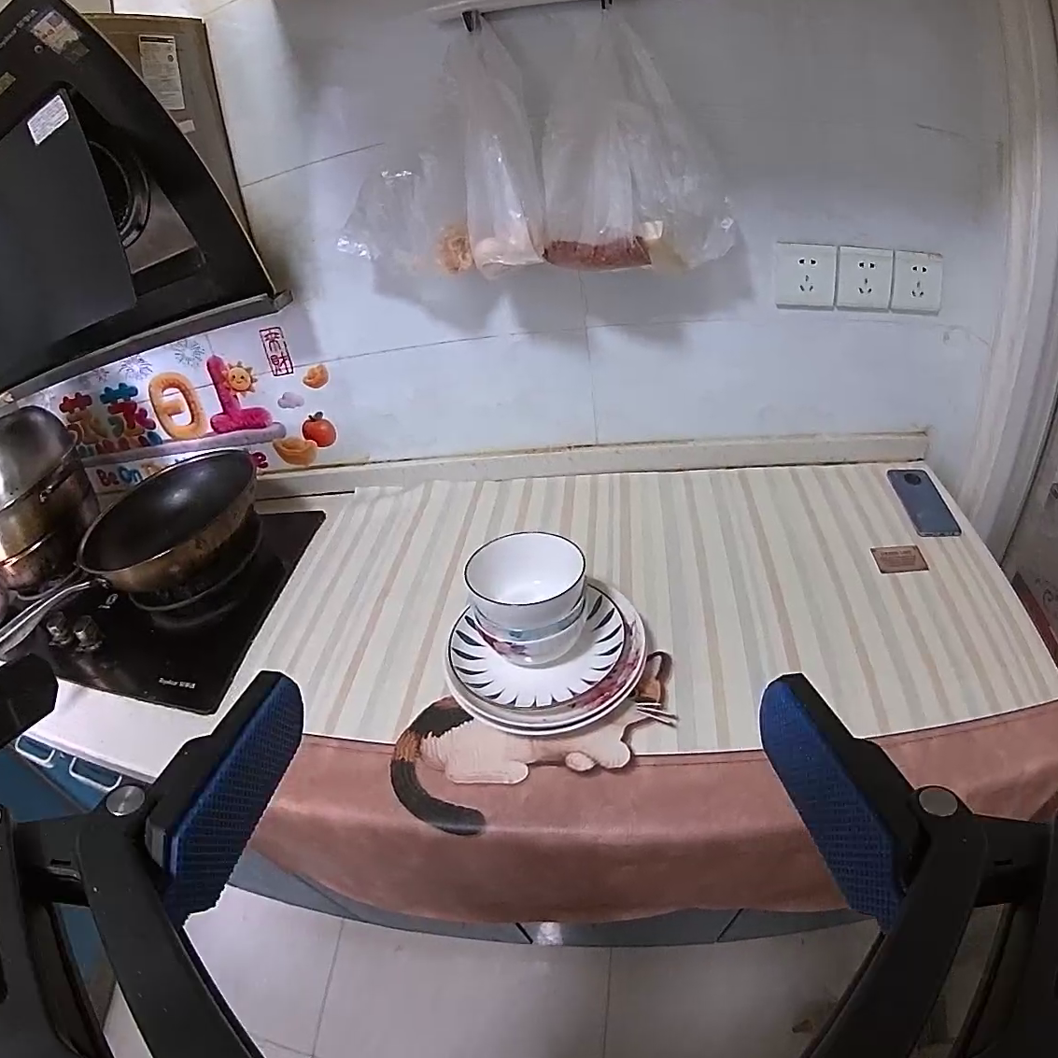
What's the distance from my viewpoint to the plain white bowl at column 525, row 582?
=> 611 mm
What's the distance from my viewpoint to the phone?
=> 760 mm
Exceeds 200 mm in width: the plain white bowl at column 525, row 582? (Y/N)
=> N
